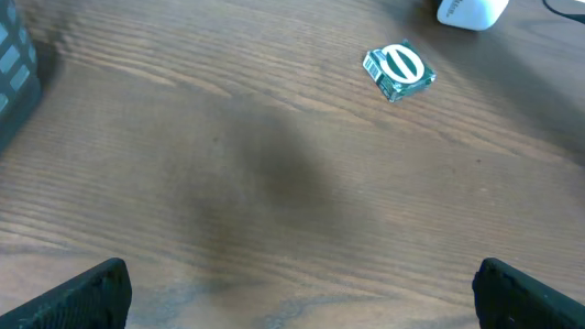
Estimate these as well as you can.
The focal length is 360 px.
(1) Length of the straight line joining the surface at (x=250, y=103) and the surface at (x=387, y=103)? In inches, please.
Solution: Close to 6.4 in.
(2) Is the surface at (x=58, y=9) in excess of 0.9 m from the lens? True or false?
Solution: false
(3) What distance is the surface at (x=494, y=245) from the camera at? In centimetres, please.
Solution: Somewhere near 36.4 cm.
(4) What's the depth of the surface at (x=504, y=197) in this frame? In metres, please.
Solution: I'd say 0.391 m.
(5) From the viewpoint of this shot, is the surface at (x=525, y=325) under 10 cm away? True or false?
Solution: true
